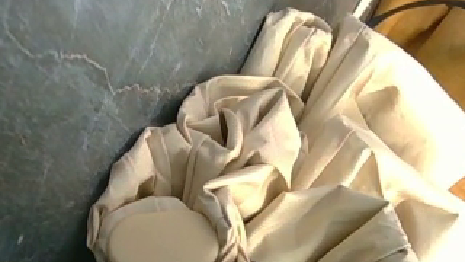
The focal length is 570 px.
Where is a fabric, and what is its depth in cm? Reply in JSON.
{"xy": [320, 157], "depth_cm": 16.0}
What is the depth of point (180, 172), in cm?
12.8
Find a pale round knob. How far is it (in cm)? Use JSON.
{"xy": [162, 245], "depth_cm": 11.4}
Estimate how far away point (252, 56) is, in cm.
18.0
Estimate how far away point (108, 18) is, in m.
0.088
